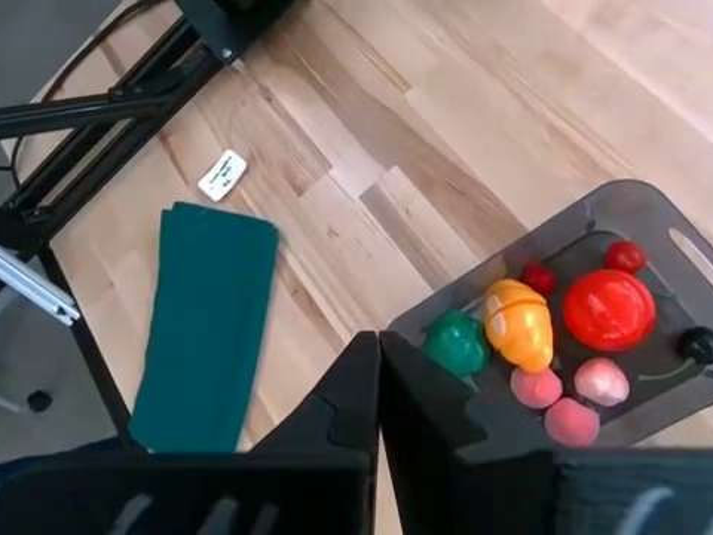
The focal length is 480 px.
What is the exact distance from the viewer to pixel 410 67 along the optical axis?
443 mm

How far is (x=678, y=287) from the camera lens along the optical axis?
0.34 m

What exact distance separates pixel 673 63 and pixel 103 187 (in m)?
0.56

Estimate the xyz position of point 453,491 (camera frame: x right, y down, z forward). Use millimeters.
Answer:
(11, 26, 57)

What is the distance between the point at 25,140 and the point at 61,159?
0.09 metres

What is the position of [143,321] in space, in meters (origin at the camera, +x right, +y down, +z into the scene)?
(-0.220, 0.056, 0.488)

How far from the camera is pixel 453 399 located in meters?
0.07

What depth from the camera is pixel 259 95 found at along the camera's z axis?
0.49 metres

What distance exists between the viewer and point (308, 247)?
443mm

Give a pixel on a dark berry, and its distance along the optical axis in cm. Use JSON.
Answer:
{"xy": [698, 345], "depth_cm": 32.1}

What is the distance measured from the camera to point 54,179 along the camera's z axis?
546 mm

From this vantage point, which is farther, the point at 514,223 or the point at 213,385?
the point at 213,385

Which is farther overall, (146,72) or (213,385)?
(146,72)

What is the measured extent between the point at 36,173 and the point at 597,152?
58.6cm

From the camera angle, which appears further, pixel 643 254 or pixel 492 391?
pixel 492 391

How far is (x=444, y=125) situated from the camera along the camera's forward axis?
16.64 inches

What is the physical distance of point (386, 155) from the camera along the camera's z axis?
1.425 ft

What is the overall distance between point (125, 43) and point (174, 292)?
32.4cm
